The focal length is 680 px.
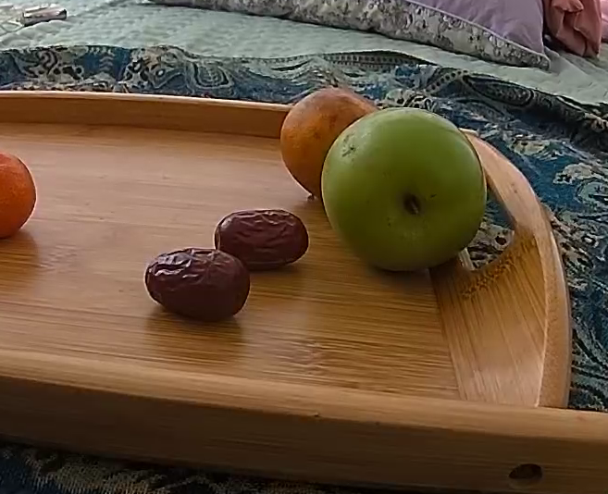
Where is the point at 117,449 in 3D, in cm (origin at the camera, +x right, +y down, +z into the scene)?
(-4.2, 4.5, 14.7)

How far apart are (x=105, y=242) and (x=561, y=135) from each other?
1.198 feet

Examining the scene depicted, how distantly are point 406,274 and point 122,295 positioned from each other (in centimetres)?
9.7

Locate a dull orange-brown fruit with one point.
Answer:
(321, 131)

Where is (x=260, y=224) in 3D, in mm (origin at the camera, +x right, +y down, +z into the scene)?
(-14, -7, 225)

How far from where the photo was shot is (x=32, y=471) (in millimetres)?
145

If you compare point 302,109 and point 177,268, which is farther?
point 302,109

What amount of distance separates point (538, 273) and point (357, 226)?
62mm

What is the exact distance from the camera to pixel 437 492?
0.496 ft

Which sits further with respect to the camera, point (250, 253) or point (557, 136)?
point (557, 136)

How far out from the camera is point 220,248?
0.224 metres

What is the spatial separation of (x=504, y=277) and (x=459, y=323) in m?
0.020

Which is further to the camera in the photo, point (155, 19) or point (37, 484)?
point (155, 19)

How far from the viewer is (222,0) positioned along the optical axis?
94.3 centimetres

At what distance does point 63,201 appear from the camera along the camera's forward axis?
26.9cm

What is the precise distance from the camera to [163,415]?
5.59 inches

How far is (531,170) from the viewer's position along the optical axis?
0.369 metres

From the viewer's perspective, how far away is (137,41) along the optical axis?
676mm
